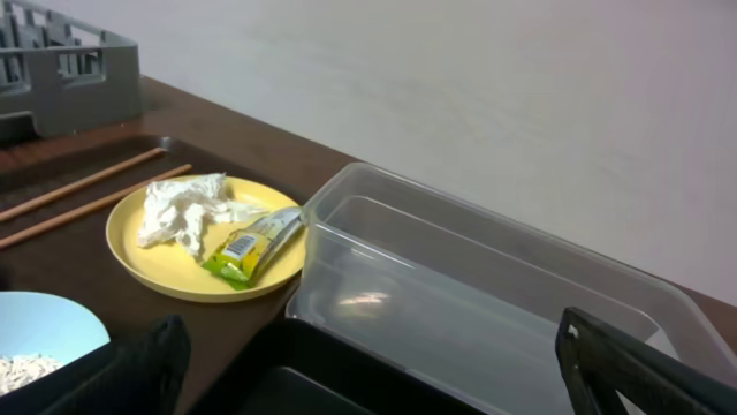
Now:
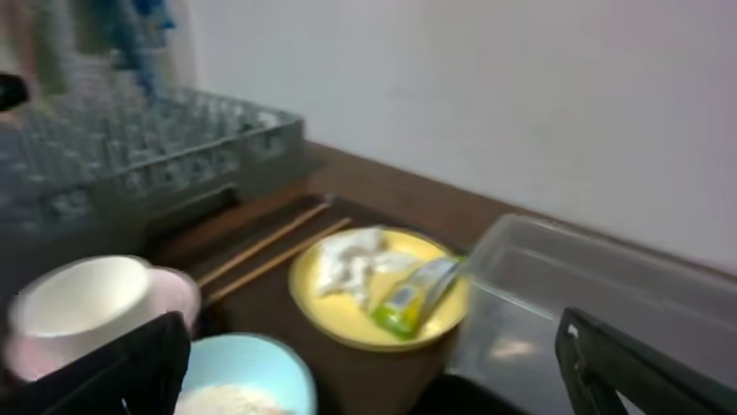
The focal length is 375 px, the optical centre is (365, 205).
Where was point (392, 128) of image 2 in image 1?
[248, 74]
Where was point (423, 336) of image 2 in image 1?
[263, 283]
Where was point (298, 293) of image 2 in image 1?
[117, 243]
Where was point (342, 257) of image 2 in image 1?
[175, 204]
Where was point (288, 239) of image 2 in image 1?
[107, 183]
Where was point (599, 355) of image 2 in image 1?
on the gripper
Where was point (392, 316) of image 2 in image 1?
[230, 265]
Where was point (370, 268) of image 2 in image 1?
[208, 216]
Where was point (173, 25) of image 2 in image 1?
out of view
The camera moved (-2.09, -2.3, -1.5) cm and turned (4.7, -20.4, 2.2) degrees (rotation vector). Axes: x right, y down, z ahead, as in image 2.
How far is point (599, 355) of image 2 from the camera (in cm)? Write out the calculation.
Match in image 1: it moves with the camera, so can't triangulate
Depth by eye ≈ 7.8 cm
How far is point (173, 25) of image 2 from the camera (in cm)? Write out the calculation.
Match in image 1: out of view, so can't triangulate
Depth by eye ≈ 92.5 cm
